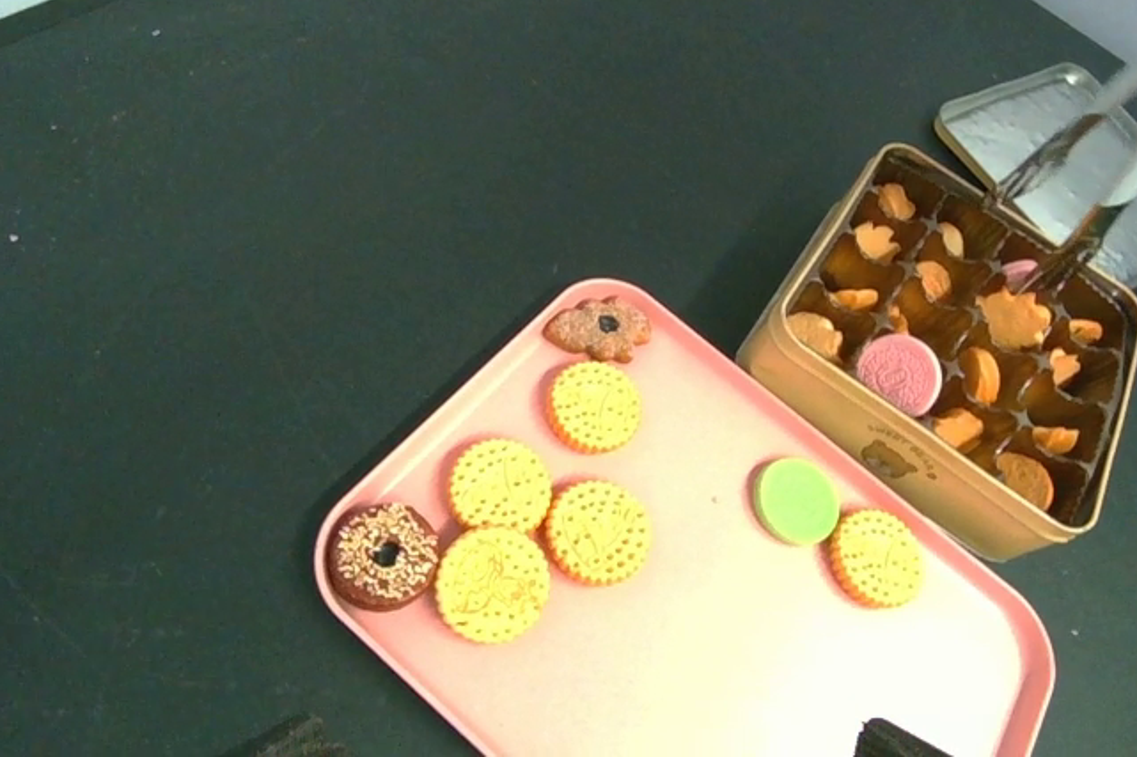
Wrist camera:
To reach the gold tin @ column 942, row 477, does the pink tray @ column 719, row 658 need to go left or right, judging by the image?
Right.
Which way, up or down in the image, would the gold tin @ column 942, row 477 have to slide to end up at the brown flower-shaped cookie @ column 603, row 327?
Up.
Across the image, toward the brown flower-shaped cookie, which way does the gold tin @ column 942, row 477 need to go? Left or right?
Left.
